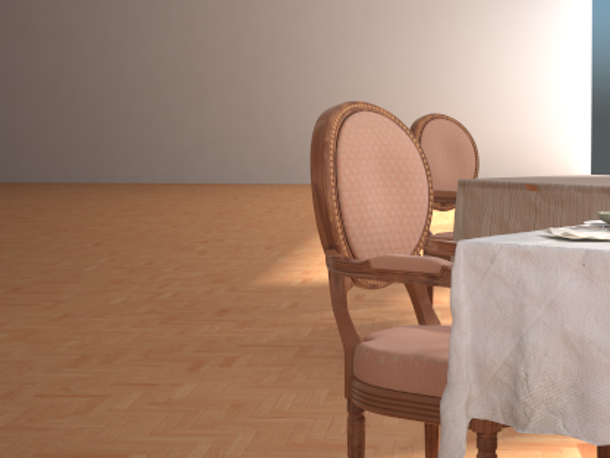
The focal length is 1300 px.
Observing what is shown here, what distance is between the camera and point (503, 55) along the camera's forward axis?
1932cm

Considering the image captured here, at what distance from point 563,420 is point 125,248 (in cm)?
746

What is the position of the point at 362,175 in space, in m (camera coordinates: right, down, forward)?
(0.12, -0.12, 2.78)

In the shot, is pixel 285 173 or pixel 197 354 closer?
pixel 197 354

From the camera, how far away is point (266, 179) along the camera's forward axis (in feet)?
65.2

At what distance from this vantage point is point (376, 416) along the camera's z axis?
3966mm

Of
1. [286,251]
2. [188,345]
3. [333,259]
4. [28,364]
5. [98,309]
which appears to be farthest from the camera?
[286,251]

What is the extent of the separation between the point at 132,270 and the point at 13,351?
2.82 m

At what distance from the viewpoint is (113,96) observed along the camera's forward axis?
65.8ft

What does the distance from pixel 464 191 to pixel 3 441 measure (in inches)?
76.7

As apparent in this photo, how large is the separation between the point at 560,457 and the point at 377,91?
16353 mm

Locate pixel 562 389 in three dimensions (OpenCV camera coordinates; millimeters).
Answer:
(421, 262, 2121)

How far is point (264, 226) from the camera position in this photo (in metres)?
11.4

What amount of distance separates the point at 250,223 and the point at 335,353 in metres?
6.72

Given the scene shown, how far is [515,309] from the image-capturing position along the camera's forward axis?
2.17 m

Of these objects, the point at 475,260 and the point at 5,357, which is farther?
the point at 5,357

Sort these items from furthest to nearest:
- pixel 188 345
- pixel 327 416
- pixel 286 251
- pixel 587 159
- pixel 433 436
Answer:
pixel 587 159, pixel 286 251, pixel 188 345, pixel 327 416, pixel 433 436

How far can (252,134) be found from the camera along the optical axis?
65.1ft

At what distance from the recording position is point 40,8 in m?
20.1

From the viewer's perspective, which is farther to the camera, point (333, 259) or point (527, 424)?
point (333, 259)

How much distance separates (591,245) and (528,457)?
145 cm

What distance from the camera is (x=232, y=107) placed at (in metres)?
19.9

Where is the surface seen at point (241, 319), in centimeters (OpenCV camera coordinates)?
(-29, 41, 596)
